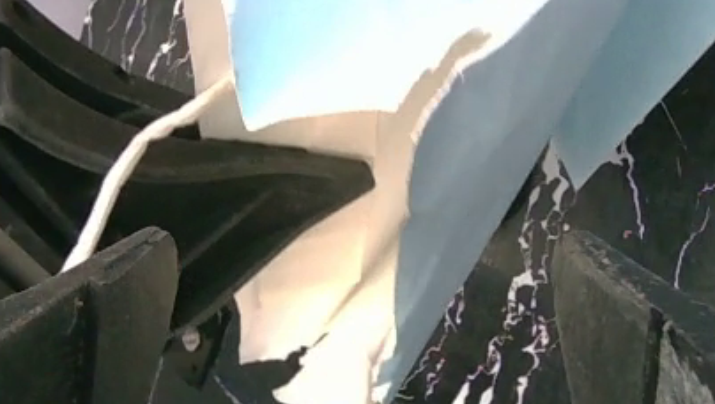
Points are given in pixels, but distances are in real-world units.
- the spot at x=491, y=268 / the spot at x=312, y=96 distance: 27.8cm
- sensor-to-spot at x=684, y=224 distance: 38.0cm
- the spot at x=312, y=96 observed depth: 19.9cm
- the spot at x=176, y=167 camera distance: 20.6cm
- larger camera distance the spot at x=131, y=2 or the spot at x=0, y=286: The spot at x=131, y=2
- range to the spot at x=491, y=268: 45.4cm
- straight-line distance the spot at x=684, y=224 to the spot at x=176, y=167: 27.6cm
- viewer distance to the spot at x=671, y=360: 8.6cm
